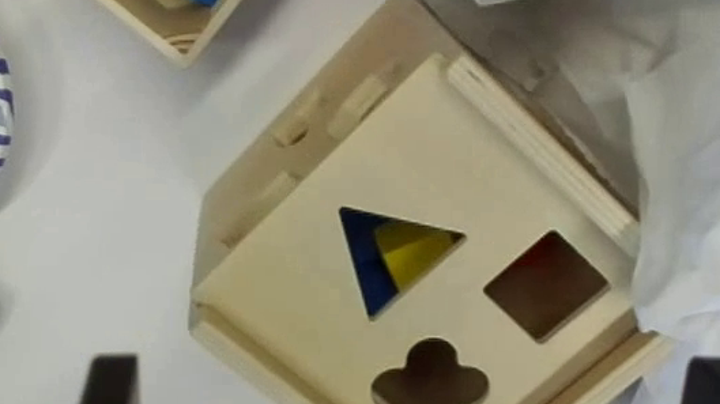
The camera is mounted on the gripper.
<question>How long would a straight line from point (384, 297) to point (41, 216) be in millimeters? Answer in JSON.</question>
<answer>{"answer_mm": 198}</answer>
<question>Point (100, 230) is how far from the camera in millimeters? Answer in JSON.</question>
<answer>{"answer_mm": 489}</answer>
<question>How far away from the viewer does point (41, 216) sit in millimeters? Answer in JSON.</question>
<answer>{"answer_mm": 483}</answer>
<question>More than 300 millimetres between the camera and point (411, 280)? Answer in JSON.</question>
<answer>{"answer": true}</answer>
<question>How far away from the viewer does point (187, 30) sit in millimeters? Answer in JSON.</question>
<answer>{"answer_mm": 411}</answer>
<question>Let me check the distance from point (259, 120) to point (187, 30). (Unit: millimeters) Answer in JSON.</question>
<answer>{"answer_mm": 79}</answer>
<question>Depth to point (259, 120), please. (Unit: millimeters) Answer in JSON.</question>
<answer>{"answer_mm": 479}</answer>
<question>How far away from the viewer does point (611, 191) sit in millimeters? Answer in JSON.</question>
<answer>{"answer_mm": 381}</answer>
